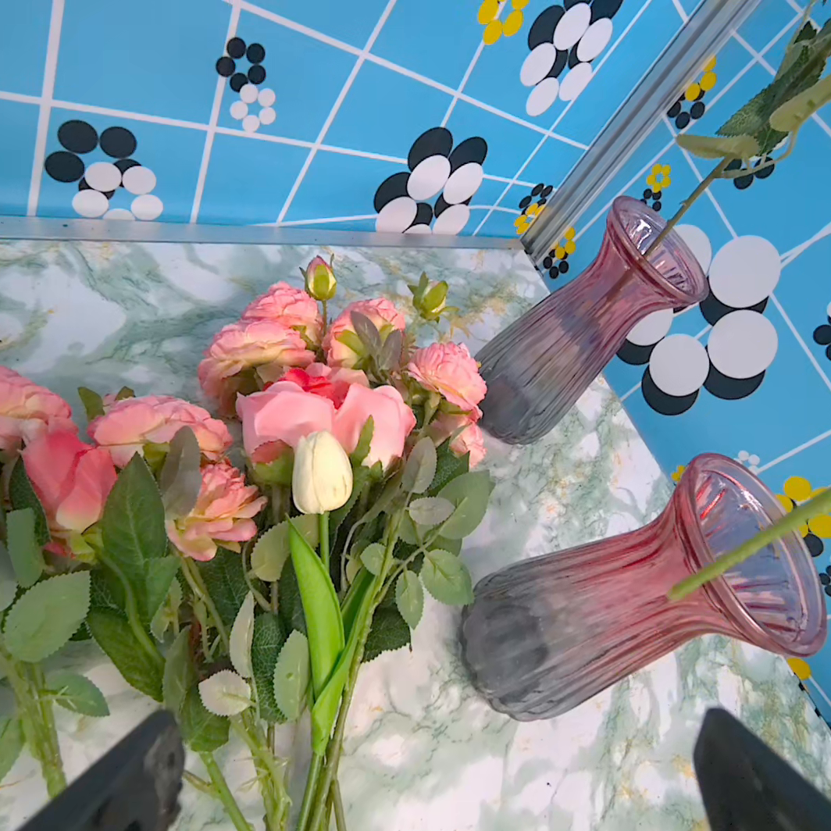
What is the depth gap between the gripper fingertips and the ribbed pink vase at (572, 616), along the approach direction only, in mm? Roughly 173 millimetres.
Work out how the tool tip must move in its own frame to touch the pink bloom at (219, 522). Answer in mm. Left: 120 millimetres, down: 86 millimetres, forward: 186 millimetres.
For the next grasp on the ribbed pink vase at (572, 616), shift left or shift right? Right.
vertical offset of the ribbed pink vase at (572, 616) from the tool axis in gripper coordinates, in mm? Down: 141 millimetres.
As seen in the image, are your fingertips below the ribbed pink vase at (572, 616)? Yes.
